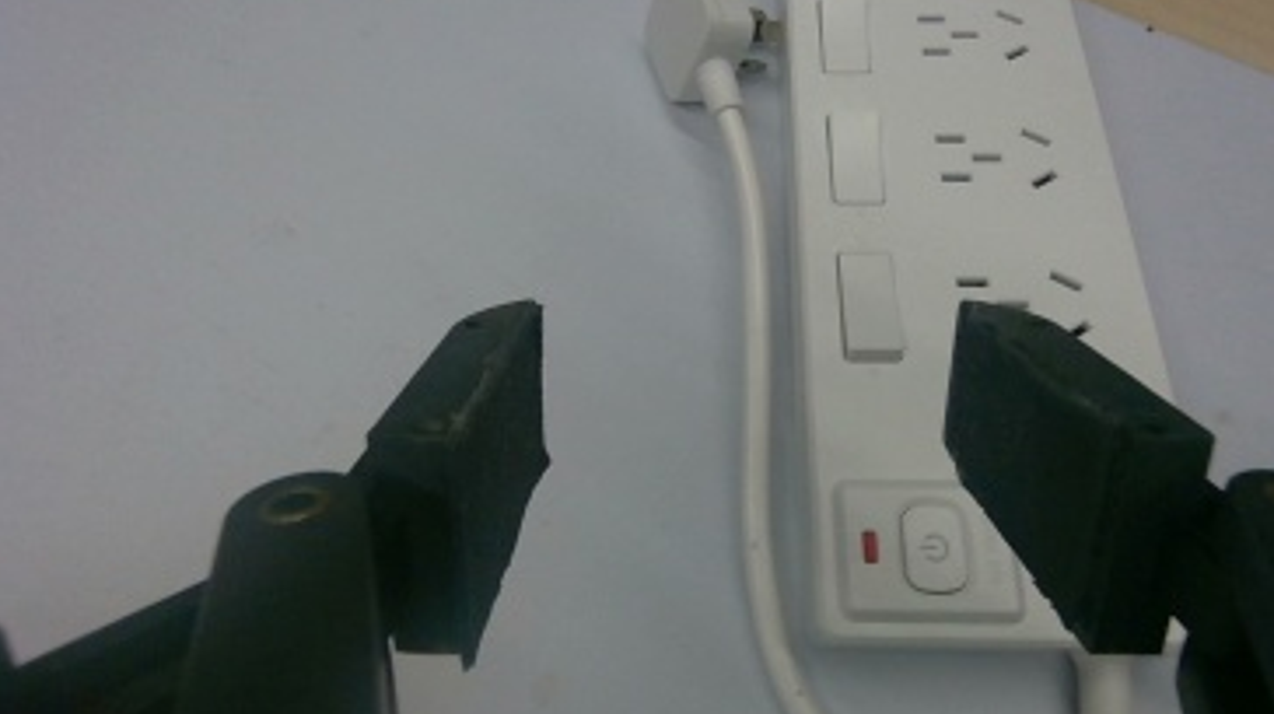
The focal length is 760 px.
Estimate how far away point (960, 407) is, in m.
0.10
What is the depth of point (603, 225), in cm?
22.9
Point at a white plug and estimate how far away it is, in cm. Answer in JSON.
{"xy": [701, 22], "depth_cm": 21.9}
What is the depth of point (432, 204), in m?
0.23
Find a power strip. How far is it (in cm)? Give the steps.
Position in the image: (953, 180)
Edges: (797, 291), (1139, 279)
Size in the image = sqrt((1139 - 797)^2 + (291 - 279)^2) = 342 px
True size: about 8.6 cm
Distance from the camera = focal length * true size / size in the image = 760 * 8.6 / 342 = 19.1 cm
